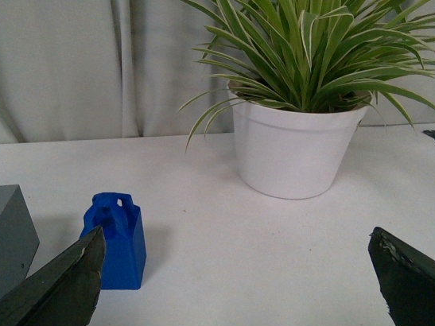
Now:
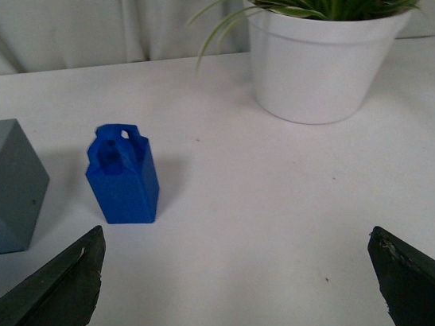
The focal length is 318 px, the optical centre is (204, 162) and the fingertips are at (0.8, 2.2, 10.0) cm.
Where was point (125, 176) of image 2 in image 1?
[116, 241]
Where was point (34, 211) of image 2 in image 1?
[22, 275]
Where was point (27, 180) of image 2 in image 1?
[19, 244]
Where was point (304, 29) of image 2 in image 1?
[279, 118]
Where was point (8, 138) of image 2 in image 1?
[9, 202]
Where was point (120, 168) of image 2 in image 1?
[113, 234]
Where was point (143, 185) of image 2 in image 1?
[133, 251]
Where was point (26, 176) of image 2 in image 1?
[19, 240]
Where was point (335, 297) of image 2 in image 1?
out of view
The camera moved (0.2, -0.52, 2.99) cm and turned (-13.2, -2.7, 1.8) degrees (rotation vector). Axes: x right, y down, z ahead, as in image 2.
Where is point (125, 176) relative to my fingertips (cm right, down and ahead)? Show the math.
Match in image 1: (116, 241)
Lens distortion: small
Corrected for the turn = (116, 241) rotated by (13.2, 2.7, -1.8) degrees = (136, 168)
Shift in x = 136 - 125 = 11 px
Pixels from centre = 136 - 204 = -68 px
Depth = (focal length * move right - pixels from centre * move ahead) / shift = (318 * 0.2 - (-68) * 2.99) / 11 = (63.6 - (-203.32)) / 11 = 266.92 / 11 = 24.3 cm
Right of the camera = (x - centre x) * depth / focal length = (125 - 204) * 24.3 / 318 = -6.0 cm
Down from the camera = (y - centre y) * depth / focal length = (176 - 162) * 24.3 / 318 = 1.1 cm
From the fingertips = (right, down, depth) - fingertips = (-6.0, 1.1, 24.3) - (0.8, 2.2, 10.0) = (-6.8, -1.1, 14.3) cm
Between the fingers? no
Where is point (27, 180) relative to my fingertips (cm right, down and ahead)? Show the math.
Match in image 1: (19, 244)
Lens distortion: small
Corrected for the turn = (19, 244) rotated by (13.2, 2.7, -1.8) degrees = (46, 173)
Shift in x = 46 - 27 = 19 px
Pixels from centre = 46 - 204 = -158 px
Depth = (focal length * move right - pixels from centre * move ahead) / shift = (318 * 0.2 - (-158) * 2.99) / 19 = (63.6 - (-472.42)) / 19 = 536.02 / 19 = 28.2 cm
Right of the camera ~ -15.9 cm
Down from the camera ~ 1.6 cm
From the fingertips = (right, down, depth) - fingertips = (-15.9, 1.6, 28.2) - (0.8, 2.2, 10.0) = (-16.7, -0.6, 18.2) cm
Between the fingers? no
